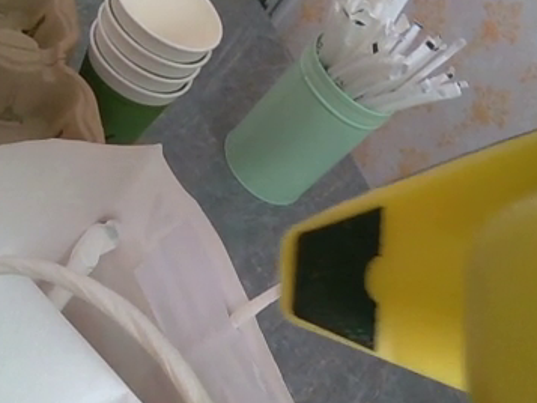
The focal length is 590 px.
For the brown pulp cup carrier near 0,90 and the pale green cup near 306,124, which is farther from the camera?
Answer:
pale green cup
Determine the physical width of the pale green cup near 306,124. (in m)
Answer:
0.096
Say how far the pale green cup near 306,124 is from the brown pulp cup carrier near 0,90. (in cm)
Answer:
27.4
